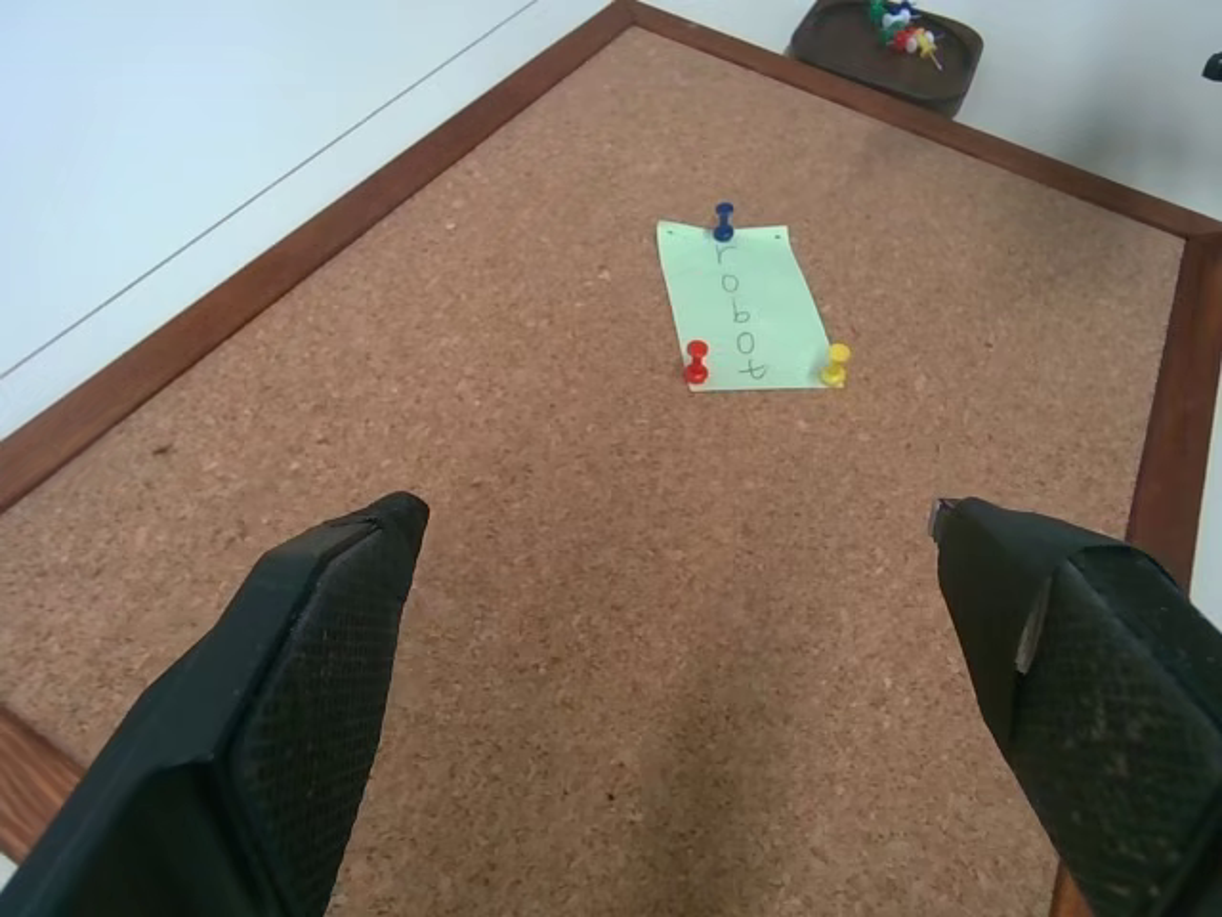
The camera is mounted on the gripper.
The width across the pale green note at x=739, y=295 works out to 51 millimetres.
Comparing how far the brown tray at x=837, y=37 and the red pushpin at x=697, y=348 are from the camera, the nearer is the red pushpin.
Between the red pushpin at x=697, y=348 and the brown tray at x=837, y=37, the distance is 247 millimetres.
